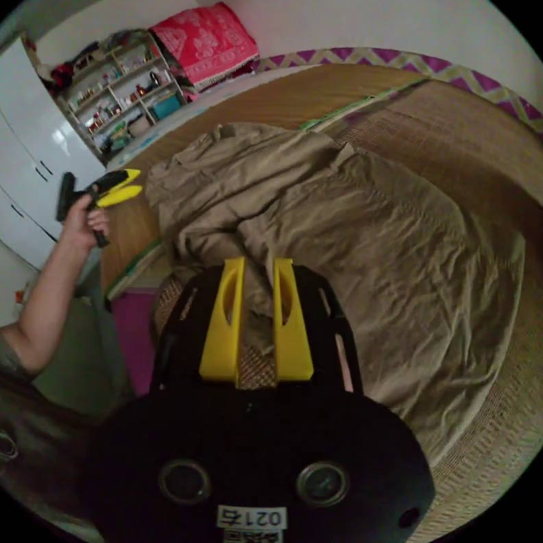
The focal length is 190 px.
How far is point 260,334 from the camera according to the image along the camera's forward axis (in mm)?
211

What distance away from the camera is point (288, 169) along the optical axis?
32.1 cm

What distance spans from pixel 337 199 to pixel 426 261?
0.492 ft

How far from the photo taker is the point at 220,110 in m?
0.776

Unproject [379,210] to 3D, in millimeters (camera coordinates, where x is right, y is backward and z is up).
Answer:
(154, -244, 84)

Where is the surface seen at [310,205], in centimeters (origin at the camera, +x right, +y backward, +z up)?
(5.8, -27.5, 9.7)

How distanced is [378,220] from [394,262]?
0.215 feet

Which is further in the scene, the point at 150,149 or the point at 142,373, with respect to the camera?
the point at 150,149

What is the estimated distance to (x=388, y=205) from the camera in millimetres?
244

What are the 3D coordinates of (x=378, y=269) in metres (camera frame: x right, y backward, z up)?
(0.125, -0.210, 0.001)

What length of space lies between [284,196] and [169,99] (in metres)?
2.417

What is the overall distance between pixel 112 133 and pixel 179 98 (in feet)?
2.833

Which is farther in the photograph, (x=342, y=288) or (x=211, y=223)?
(x=211, y=223)

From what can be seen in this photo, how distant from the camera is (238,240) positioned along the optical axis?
0.273 m

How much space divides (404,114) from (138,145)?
1566 mm

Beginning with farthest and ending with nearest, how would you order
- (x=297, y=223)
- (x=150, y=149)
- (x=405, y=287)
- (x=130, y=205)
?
1. (x=150, y=149)
2. (x=130, y=205)
3. (x=297, y=223)
4. (x=405, y=287)

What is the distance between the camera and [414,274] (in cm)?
19.5

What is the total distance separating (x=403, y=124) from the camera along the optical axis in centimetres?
33.8

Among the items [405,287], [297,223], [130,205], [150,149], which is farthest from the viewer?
[150,149]

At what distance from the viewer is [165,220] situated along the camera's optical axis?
33.1 cm

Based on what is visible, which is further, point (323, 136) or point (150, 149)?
point (150, 149)

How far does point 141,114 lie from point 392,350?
2.694m

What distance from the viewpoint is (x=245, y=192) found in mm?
299
